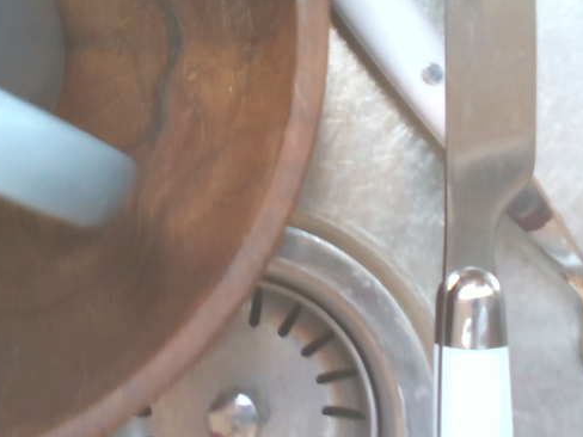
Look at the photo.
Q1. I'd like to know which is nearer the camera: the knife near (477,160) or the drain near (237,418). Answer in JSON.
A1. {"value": "knife"}

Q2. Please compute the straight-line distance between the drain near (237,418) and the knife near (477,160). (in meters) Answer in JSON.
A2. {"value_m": 0.101}

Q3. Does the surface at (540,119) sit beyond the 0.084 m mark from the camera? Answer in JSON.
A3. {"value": true}

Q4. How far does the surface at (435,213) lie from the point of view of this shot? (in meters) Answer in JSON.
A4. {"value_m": 0.183}

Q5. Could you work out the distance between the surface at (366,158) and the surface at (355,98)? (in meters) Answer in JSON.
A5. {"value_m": 0.016}

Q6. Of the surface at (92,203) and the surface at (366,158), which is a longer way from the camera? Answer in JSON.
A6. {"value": "surface at (366,158)"}

